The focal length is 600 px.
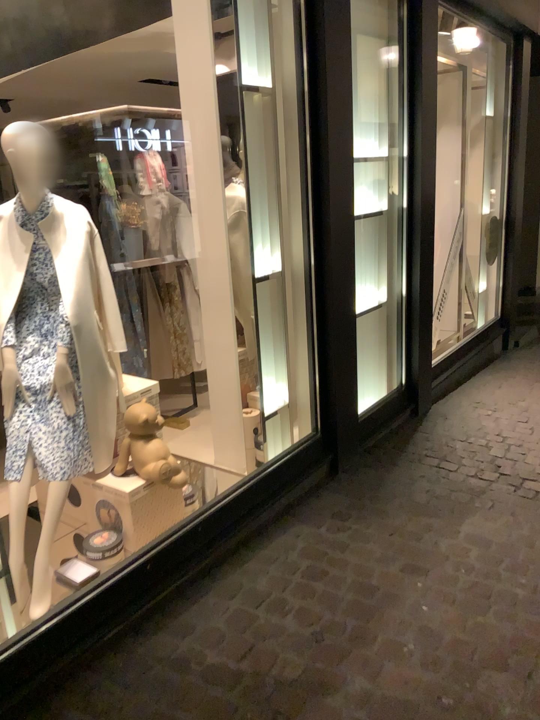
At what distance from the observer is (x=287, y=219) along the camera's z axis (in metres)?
2.78

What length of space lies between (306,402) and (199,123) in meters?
1.49

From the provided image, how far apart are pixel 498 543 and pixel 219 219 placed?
2036 millimetres

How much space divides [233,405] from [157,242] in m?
1.21

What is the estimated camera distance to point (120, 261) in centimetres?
355

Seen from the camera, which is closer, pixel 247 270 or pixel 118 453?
pixel 118 453

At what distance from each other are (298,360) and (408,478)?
807 millimetres

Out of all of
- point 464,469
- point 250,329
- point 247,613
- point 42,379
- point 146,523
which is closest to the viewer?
point 247,613

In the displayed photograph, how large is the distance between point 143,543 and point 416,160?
2494mm

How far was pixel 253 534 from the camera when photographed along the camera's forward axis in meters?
2.45

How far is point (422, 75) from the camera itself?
3.27 metres

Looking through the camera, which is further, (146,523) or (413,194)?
(413,194)

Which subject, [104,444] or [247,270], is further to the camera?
[247,270]

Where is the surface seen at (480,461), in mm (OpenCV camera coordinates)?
(1115, 574, 3133)

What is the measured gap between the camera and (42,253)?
7.83 ft

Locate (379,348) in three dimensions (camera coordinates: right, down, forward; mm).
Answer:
(657, -20, 3533)

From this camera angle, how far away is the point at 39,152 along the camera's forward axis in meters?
2.33

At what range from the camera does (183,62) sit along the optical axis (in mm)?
2906

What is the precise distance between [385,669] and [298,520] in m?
0.87

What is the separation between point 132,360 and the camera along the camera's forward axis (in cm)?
338

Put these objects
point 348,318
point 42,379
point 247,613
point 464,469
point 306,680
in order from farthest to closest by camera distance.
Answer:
1. point 464,469
2. point 348,318
3. point 42,379
4. point 247,613
5. point 306,680

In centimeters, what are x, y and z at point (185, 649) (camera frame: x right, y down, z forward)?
(-26, 92, 185)

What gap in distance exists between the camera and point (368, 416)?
340 cm
